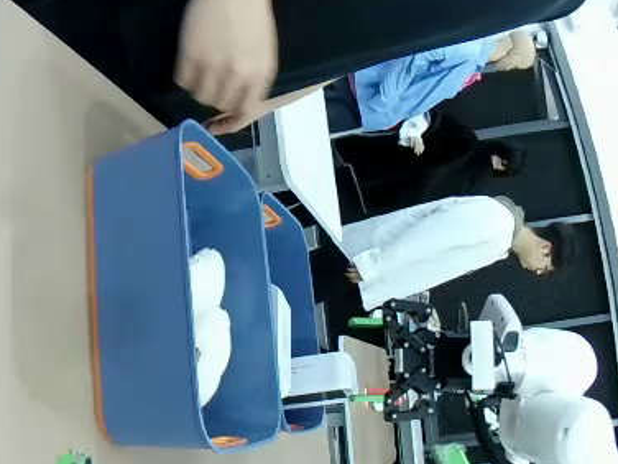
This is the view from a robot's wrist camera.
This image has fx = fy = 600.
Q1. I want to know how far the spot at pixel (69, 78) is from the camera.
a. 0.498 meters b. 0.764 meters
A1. a

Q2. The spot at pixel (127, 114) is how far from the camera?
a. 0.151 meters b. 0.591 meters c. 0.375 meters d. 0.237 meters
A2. b

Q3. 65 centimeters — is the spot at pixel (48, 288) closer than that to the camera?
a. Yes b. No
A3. a

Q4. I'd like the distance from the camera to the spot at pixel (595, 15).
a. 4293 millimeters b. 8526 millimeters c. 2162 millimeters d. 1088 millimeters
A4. a

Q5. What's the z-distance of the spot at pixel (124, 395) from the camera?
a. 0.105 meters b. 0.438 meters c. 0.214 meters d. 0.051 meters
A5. b

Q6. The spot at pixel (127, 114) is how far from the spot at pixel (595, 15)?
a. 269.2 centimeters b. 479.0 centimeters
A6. b

